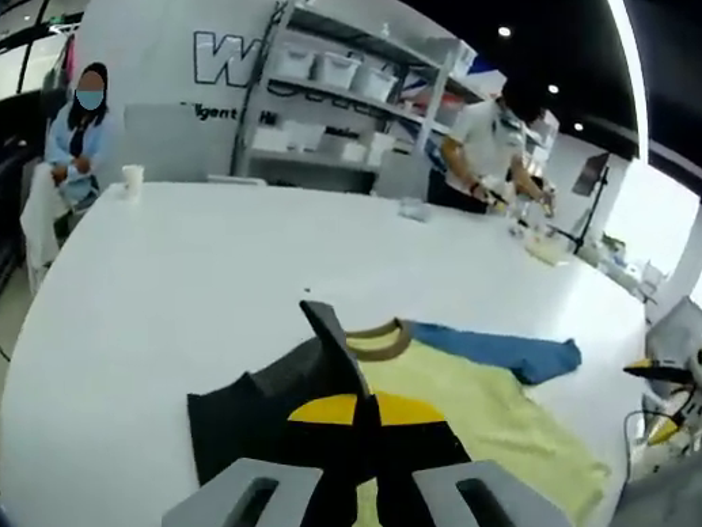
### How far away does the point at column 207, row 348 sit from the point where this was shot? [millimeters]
I'd estimate 305 millimetres.

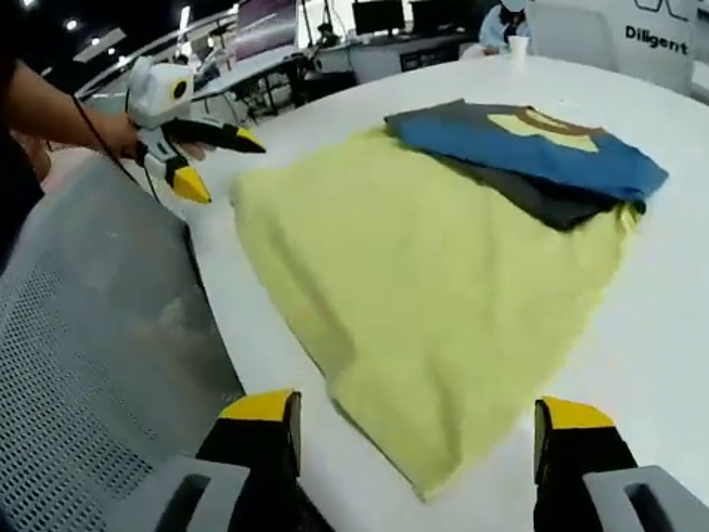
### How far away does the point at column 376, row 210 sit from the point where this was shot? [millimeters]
I'd estimate 265 millimetres.

